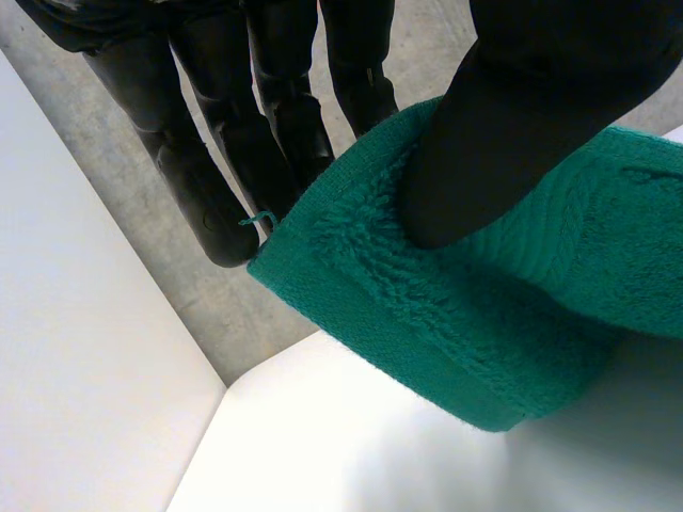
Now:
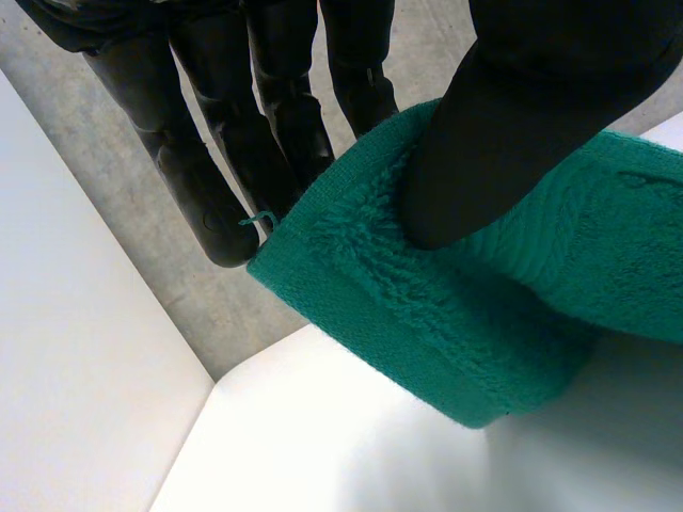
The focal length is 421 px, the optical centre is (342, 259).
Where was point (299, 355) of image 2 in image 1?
[312, 361]
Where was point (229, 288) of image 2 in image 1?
[242, 293]
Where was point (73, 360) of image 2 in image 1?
[87, 364]
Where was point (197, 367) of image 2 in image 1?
[209, 372]
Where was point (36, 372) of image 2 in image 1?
[52, 376]
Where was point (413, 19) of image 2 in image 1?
[426, 23]
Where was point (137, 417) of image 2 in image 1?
[150, 422]
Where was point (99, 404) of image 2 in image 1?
[113, 409]
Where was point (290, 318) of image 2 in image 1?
[302, 323]
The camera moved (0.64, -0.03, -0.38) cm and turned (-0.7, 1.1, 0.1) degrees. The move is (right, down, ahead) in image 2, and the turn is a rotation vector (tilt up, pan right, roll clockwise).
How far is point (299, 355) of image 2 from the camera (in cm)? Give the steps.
Match in image 1: (312, 361)
Lens distortion: small
Corrected for the turn = (312, 361) rotated by (0.7, -1.1, -0.1) degrees = (304, 356)
Disparity in x = 304 - 299 = 5 px, too small to triangulate
Estimated depth ~ 54.5 cm
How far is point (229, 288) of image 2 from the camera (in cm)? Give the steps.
Match in image 1: (242, 293)
Lens distortion: small
Corrected for the turn = (242, 293) rotated by (0.7, -1.1, -0.1) degrees = (234, 288)
Disparity in x = 234 - 229 = 5 px, too small to triangulate
Estimated depth ~ 64.0 cm
